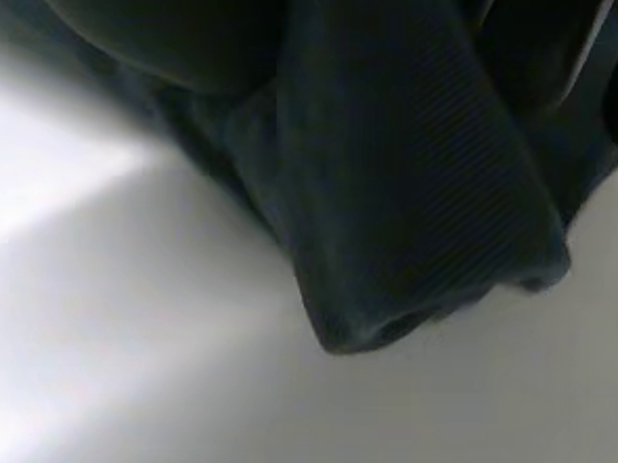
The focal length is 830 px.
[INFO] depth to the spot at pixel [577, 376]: 12.7 centimetres
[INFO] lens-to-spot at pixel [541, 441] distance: 12.0 centimetres
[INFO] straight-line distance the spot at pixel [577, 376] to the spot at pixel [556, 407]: 0.7 centimetres
